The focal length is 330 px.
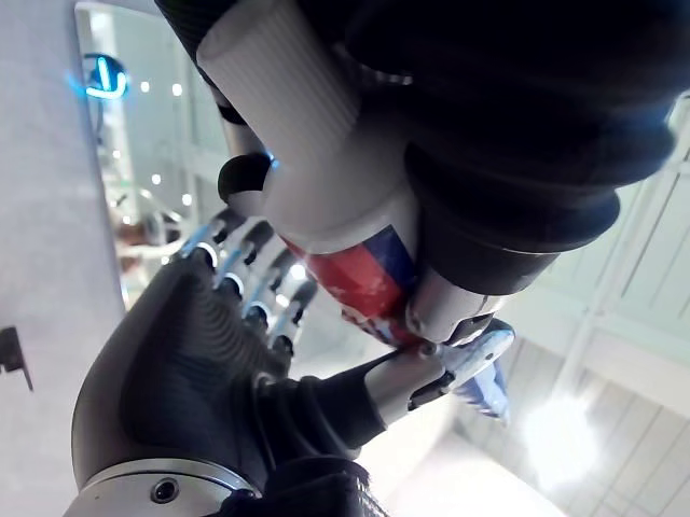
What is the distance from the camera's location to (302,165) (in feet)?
0.236

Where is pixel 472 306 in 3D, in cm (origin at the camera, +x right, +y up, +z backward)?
(3.0, -1.0, -8.2)

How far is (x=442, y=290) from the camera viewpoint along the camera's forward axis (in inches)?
3.22

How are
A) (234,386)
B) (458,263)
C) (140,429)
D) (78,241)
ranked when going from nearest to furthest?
(458,263) → (140,429) → (234,386) → (78,241)

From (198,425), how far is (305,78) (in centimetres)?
10.6

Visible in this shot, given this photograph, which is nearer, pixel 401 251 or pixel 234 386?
pixel 401 251

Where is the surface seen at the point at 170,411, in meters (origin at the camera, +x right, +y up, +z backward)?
(-0.058, -0.046, -0.103)

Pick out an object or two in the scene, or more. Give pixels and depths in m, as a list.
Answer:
- white cap [291, 97]: 0.063 m

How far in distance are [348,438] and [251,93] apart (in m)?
0.120

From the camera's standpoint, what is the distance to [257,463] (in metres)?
0.115

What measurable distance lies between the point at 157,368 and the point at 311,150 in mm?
89

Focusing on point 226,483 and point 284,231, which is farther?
point 226,483

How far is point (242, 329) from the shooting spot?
0.152 metres

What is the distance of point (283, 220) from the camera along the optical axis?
0.252 feet

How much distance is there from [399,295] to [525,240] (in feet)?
0.119

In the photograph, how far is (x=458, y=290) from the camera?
79mm

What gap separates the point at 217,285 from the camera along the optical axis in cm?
14.9

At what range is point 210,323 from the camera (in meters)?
0.133
